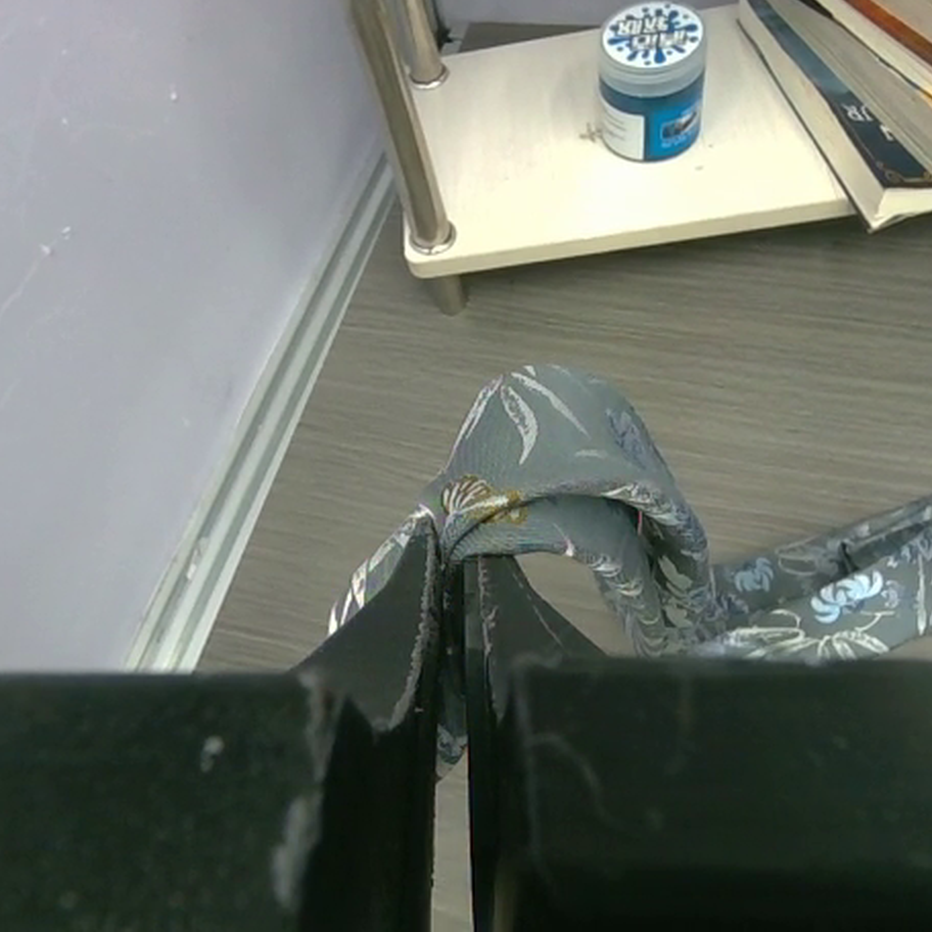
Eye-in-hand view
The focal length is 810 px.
Input: What depth does the camera see the blue tin at?
Output: 460 millimetres
Input: Tell me how wide the blue tin is.
Output: 60 millimetres
Input: How long would a straight line from the fabric seen at (556, 471) to the blue tin seen at (653, 43) be?
Output: 405 millimetres
